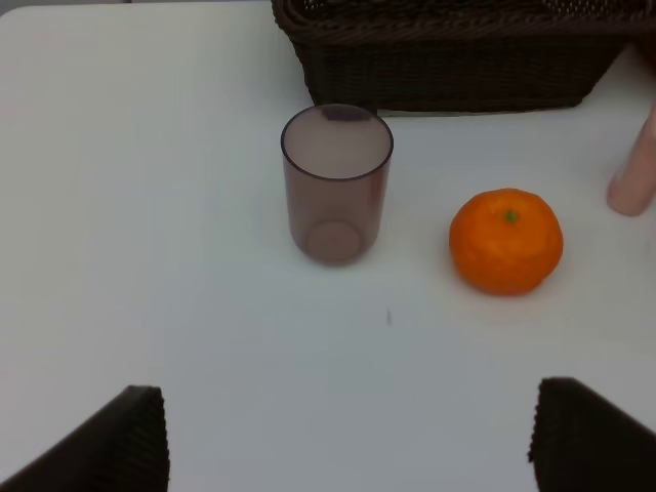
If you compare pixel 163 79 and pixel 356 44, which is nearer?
pixel 356 44

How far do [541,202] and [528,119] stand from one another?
14.2 cm

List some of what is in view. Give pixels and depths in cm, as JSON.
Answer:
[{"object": "pink bottle", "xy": [637, 174], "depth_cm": 45.3}, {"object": "orange tangerine", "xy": [506, 242], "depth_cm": 40.1}, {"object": "purplish cup", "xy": [336, 182], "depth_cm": 36.7}, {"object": "dark basket", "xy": [451, 72], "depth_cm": 49.5}]

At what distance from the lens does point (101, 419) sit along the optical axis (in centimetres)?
9.8

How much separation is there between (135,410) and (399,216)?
385mm

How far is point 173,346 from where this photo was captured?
40.4cm

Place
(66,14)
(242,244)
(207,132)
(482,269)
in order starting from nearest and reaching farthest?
(482,269) < (242,244) < (207,132) < (66,14)

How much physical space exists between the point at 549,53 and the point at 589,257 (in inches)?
6.27

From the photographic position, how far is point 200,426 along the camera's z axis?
0.373 m

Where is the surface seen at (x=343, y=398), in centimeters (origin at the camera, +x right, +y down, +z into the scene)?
(1.1, 9.6, 38.6)

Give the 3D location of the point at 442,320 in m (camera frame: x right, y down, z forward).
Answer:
(0.079, 0.052, 0.421)

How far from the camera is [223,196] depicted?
480 mm

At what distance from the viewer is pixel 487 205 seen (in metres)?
0.420

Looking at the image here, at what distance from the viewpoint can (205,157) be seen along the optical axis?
0.502 m

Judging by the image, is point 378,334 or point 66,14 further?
point 66,14

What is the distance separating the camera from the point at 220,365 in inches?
15.63

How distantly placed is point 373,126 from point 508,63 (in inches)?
6.26

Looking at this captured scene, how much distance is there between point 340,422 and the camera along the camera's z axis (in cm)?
37.6
